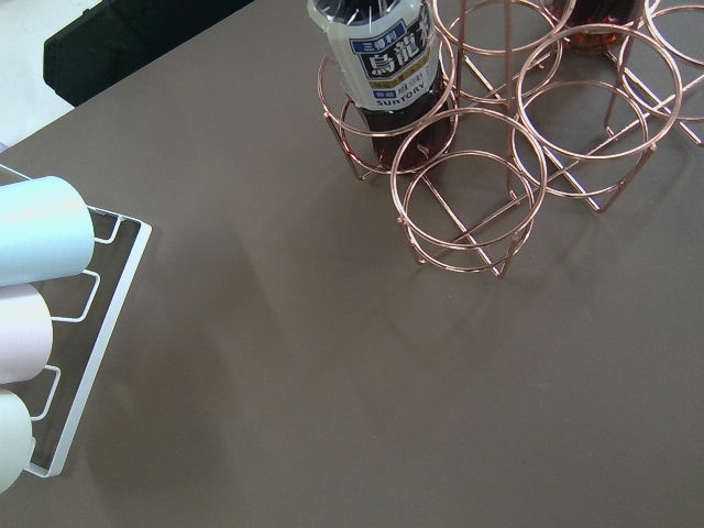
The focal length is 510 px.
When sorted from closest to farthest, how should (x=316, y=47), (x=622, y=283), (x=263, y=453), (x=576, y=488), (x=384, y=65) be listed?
(x=384, y=65), (x=576, y=488), (x=622, y=283), (x=263, y=453), (x=316, y=47)

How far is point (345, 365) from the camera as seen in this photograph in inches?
15.62

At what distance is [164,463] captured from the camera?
0.410m

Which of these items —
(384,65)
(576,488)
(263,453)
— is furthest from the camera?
(263,453)

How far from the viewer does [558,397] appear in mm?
360

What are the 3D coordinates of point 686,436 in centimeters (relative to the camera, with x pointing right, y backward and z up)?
(22.2, -33.7, -11.2)

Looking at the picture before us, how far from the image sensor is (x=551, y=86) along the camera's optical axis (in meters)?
0.359

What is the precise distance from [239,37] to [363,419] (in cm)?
37.1

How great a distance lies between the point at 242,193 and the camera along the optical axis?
452 mm

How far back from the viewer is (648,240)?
1.218 feet

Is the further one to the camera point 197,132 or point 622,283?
point 197,132

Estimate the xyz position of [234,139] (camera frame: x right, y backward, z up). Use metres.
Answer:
(-0.107, -0.466, 0.116)

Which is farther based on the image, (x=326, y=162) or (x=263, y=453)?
(x=326, y=162)

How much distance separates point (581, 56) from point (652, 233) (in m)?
0.155

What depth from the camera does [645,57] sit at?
40.2cm

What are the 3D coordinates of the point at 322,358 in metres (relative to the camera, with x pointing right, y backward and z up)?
(-0.023, -0.402, -0.072)

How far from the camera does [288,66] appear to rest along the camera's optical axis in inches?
18.57

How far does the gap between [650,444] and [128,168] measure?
484 millimetres

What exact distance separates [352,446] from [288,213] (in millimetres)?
195

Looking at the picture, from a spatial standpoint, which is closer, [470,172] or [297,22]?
[470,172]

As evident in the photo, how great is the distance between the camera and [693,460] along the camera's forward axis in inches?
13.13

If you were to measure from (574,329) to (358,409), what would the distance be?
16.9 cm

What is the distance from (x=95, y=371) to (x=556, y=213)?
400mm
